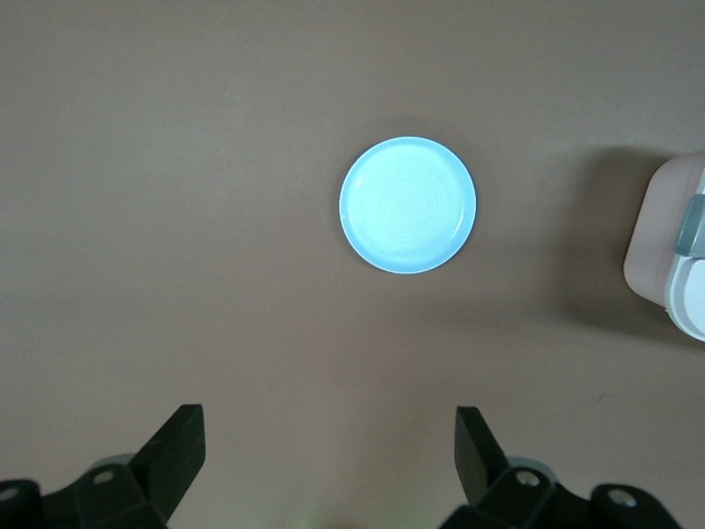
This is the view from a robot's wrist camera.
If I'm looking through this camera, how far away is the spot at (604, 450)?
~65.6 centimetres

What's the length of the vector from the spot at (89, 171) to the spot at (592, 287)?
~74.3 centimetres

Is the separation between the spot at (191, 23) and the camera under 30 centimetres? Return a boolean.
false

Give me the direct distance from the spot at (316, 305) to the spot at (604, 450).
~49.8 centimetres

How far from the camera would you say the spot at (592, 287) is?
~61.3 centimetres

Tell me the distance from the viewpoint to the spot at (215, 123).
~59.2 centimetres

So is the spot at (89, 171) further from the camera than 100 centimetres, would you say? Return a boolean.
false

